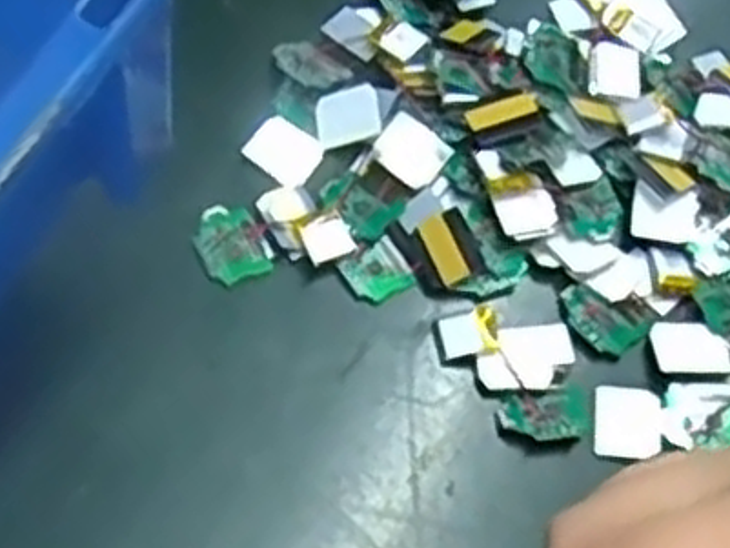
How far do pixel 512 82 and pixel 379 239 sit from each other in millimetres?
70

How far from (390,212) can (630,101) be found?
90 millimetres

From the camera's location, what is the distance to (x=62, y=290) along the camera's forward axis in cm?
34.8

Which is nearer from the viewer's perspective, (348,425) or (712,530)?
(712,530)

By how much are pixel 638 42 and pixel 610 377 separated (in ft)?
0.404

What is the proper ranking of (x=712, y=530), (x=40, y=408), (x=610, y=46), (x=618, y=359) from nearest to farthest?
(x=712, y=530) → (x=40, y=408) → (x=618, y=359) → (x=610, y=46)

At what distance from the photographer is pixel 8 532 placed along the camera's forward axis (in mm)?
314

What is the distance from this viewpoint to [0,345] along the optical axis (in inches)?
13.24

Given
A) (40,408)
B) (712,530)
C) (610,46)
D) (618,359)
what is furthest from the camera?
(610,46)

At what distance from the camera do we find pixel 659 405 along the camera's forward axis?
359 millimetres

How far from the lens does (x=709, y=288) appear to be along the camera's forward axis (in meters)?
0.378

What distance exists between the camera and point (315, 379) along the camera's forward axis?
0.348 meters

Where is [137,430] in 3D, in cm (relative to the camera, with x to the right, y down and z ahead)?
(-6.5, 4.4, 33.3)

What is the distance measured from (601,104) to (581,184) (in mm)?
33

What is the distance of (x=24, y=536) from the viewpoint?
1.030 ft

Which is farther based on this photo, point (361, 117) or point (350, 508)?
point (361, 117)

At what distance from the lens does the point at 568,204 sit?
1.244ft

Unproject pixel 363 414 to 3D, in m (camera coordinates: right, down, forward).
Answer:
(-0.001, 0.041, 0.346)

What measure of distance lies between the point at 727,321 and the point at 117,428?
0.186 meters

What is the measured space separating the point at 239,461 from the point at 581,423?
100mm

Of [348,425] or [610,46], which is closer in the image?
[348,425]

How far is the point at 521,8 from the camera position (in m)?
0.422

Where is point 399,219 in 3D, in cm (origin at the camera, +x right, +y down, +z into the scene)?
(1.0, -1.7, 37.2)
